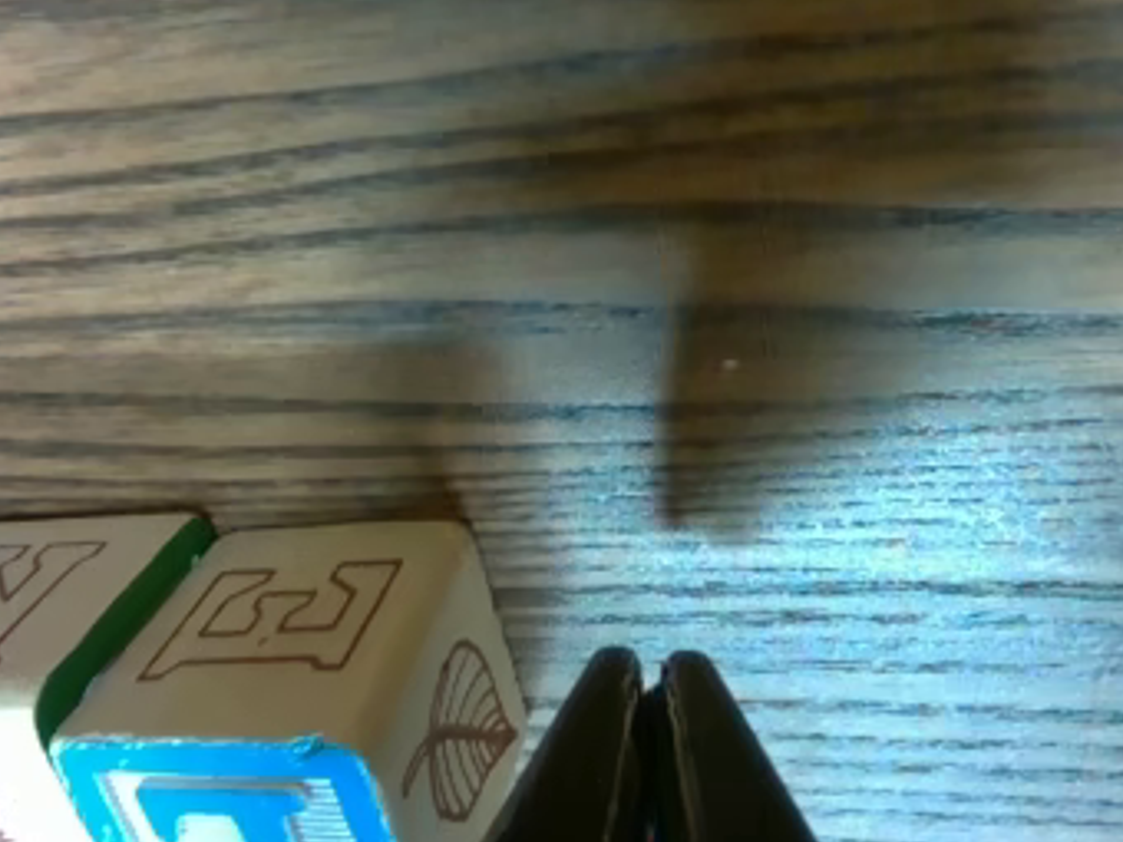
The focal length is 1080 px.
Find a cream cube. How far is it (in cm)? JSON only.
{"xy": [282, 747], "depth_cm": 8.6}
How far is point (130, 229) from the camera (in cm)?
10.3
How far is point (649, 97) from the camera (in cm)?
9.0
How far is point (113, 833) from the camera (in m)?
0.094
